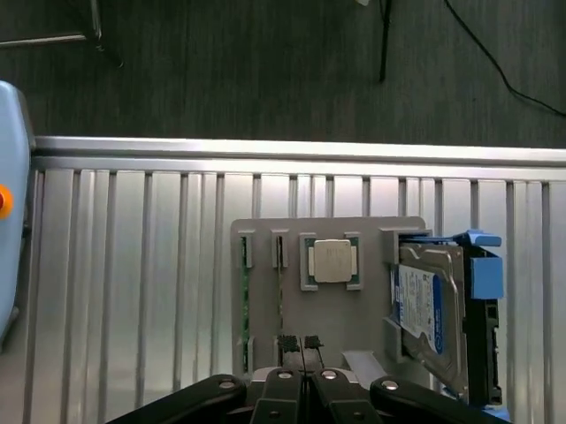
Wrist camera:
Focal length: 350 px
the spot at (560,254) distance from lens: 38.2 cm
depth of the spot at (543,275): 38.0 cm
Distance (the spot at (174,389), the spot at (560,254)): 44.7 cm
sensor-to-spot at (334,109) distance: 124.9 cm
